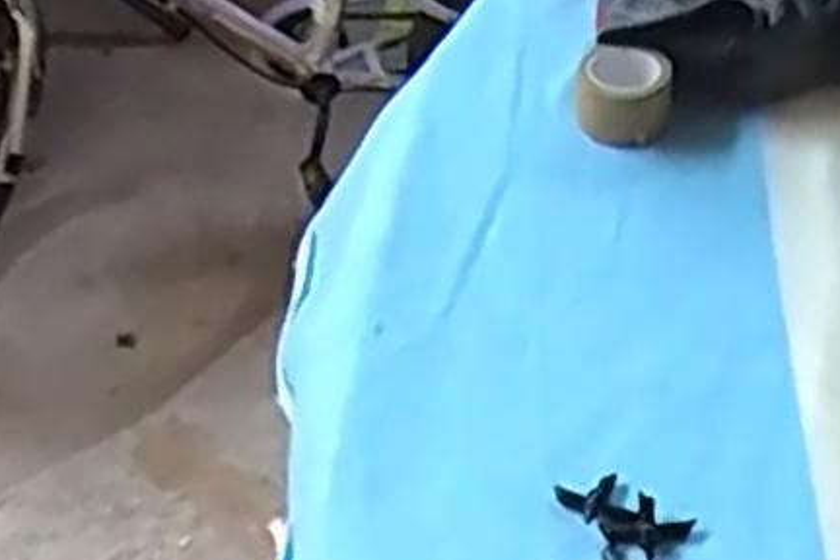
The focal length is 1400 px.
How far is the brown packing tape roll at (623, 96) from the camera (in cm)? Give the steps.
Endpoints: (623, 46), (623, 147)
True size ~ 4.0 cm
Size in pixels = 147 - 46 = 101 px
Distance = focal length * true size / size in pixels = 1400 * 4.0 / 101 = 55.4 cm
